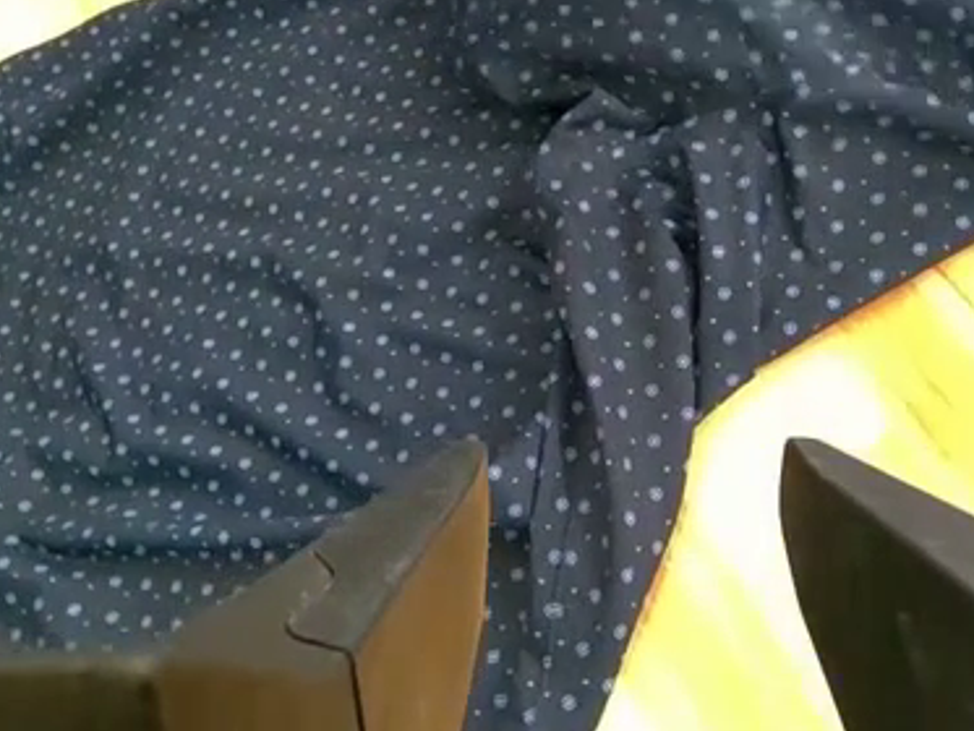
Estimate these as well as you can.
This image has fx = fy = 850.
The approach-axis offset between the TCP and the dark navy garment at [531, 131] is 293 millimeters.
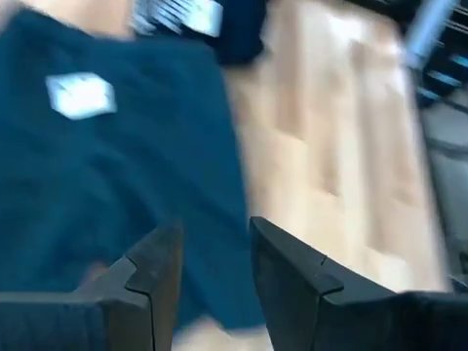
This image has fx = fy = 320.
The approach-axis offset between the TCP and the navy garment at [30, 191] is 160 millimeters.
